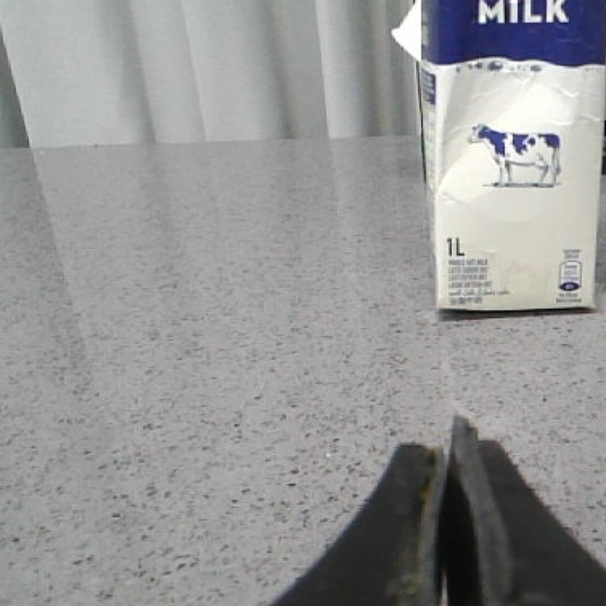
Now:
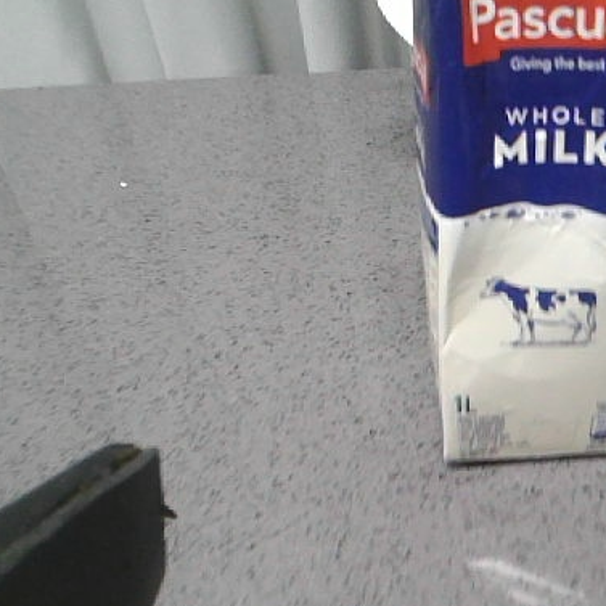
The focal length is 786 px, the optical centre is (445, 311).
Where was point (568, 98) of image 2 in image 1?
out of view
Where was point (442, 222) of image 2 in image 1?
[439, 70]
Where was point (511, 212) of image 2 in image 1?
[492, 65]
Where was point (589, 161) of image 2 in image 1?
[549, 19]
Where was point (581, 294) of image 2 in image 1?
[547, 137]
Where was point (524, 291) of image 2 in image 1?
[503, 136]
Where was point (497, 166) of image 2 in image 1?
[481, 22]
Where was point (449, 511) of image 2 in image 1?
[440, 341]
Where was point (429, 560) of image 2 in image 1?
[423, 362]
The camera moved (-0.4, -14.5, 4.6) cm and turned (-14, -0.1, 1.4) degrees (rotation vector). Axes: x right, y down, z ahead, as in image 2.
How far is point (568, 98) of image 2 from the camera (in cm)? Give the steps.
Match in image 1: out of view, so can't triangulate
Estimated depth ≈ 21.8 cm
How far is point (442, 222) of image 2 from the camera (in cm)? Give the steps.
Match in image 1: (439, 70)
Lens distortion: small
Corrected for the turn = (439, 70) rotated by (14, 0.1, -1.4) degrees = (431, -162)
Disparity in y = -162 - 222 = -384 px
Pixels from centre = -162 - 311 = -473 px
Depth = (focal length × move down - pixels from centre × move ahead) / disparity = (786 × (-14.5) - (-473) × 4.6) / (-384) = (-11397 - (-2175.8)) / (-384) = -9221.2 / (-384) = 24.0 cm
